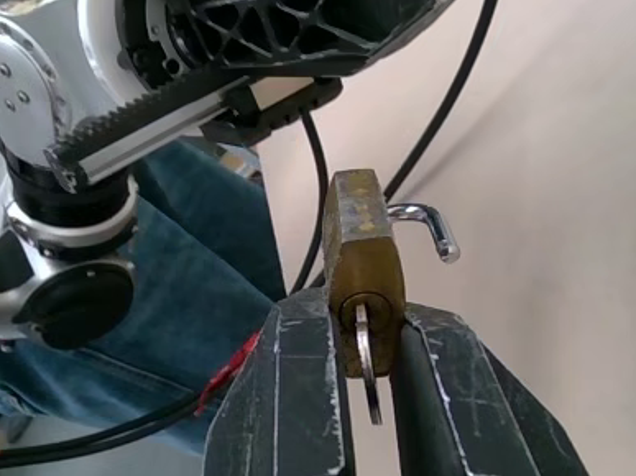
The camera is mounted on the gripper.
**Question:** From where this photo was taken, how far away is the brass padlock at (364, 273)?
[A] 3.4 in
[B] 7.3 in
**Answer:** A

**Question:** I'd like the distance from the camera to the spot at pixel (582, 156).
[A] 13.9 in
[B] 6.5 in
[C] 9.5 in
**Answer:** C

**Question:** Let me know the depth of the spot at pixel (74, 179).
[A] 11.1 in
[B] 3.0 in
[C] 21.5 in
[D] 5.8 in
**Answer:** D

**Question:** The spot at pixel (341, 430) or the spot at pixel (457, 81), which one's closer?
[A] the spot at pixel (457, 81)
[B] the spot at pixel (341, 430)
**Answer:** B

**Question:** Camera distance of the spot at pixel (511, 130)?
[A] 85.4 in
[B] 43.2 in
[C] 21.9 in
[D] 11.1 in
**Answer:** D

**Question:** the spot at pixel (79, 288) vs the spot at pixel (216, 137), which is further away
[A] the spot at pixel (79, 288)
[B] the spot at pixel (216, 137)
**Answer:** A

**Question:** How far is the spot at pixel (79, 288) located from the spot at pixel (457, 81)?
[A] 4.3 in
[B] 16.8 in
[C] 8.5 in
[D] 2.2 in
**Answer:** C

